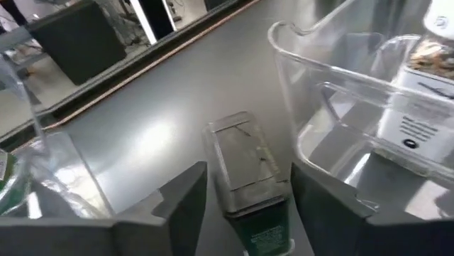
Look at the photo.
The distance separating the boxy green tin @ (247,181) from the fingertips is 0.9 centimetres.
